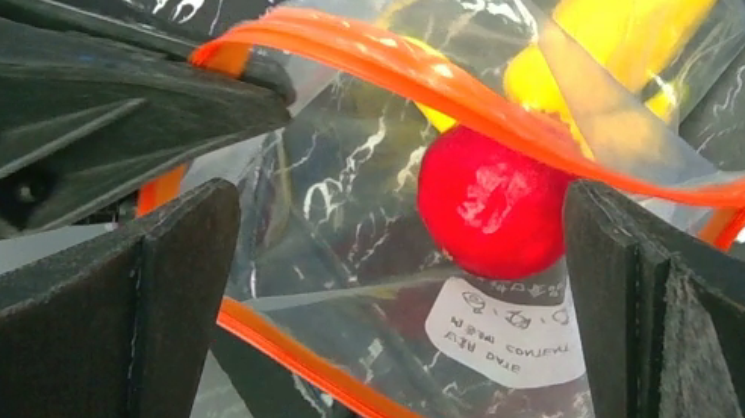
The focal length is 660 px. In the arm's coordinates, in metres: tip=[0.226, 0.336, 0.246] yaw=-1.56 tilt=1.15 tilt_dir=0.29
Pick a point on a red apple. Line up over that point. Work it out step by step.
Red apple: pixel (492, 200)
Where the gripper would land: (644, 219)
Gap right in the image ~ -0.020 m
Gap up in the image ~ 0.003 m
Image right, in the arm's axes = (cos(yaw), sin(yaw)) = (cos(-1.56), sin(-1.56)) = (0.011, -1.000)
Image up, in the arm's axes = (-sin(yaw), cos(yaw)) = (1.000, 0.011)
Move = gap right * image right + gap up * image up = -0.020 * (0.011, -1.000) + 0.003 * (1.000, 0.011) = (0.003, 0.020) m
New position = tip + move = (0.226, 0.336) + (0.003, 0.020) = (0.229, 0.356) m
Length of the move = sqrt(0.003**2 + 0.020**2) = 0.02022 m
Lined up before moving (within 0.02 m)? 0.02022 >= 0.02, so no
